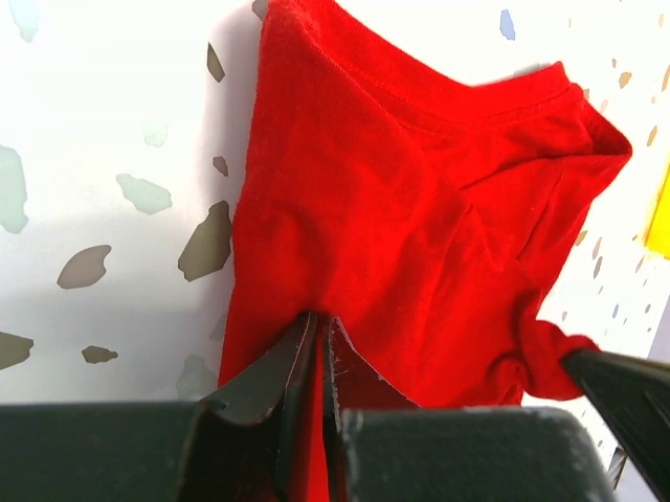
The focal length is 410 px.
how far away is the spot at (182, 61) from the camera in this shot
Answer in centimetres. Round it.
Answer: 10cm
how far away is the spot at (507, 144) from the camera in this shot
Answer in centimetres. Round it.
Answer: 19cm
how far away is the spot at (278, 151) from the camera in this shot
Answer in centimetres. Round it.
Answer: 12cm
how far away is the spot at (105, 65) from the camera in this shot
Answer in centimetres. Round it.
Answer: 9cm
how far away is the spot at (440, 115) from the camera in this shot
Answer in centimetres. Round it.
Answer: 16cm
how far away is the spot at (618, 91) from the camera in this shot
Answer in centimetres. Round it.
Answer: 26cm
